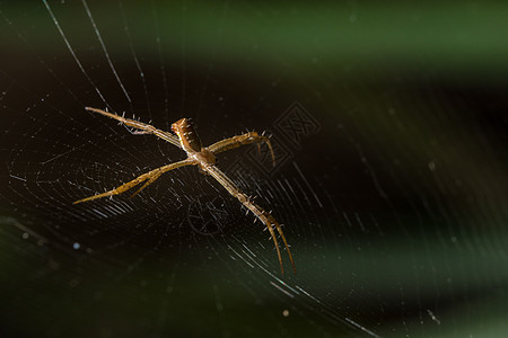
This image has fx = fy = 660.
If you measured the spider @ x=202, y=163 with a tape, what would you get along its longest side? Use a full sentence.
In the real world, the longest dimension of the spider @ x=202, y=163 is about 1.4in.
